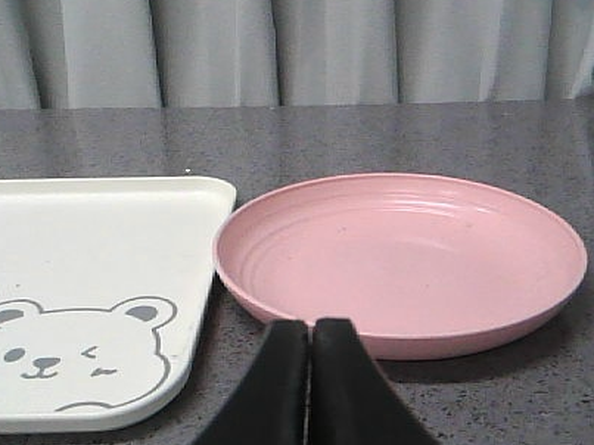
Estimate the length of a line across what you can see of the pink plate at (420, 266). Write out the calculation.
Real size ~ 18.4 cm
Opposite edges: (217, 266), (585, 266)
Size in the image = 585 - 217 = 368 px
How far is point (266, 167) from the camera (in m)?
0.60
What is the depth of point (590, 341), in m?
0.35
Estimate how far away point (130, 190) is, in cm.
52.7
